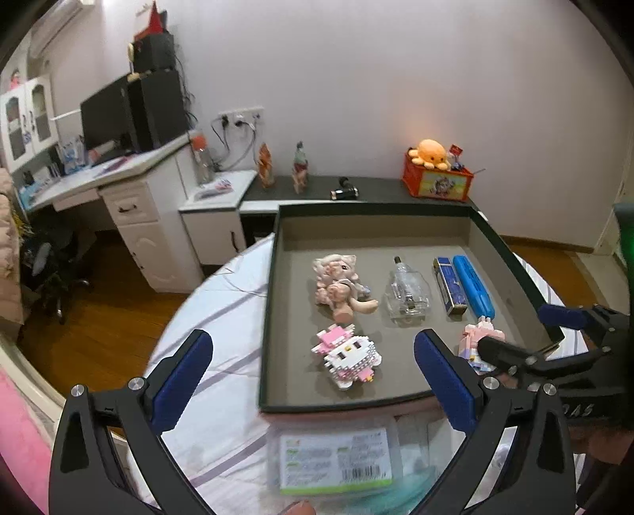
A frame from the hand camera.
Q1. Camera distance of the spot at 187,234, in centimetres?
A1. 110.1 cm.

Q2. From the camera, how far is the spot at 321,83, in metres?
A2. 0.945 m.

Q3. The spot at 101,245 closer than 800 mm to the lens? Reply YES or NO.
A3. NO.

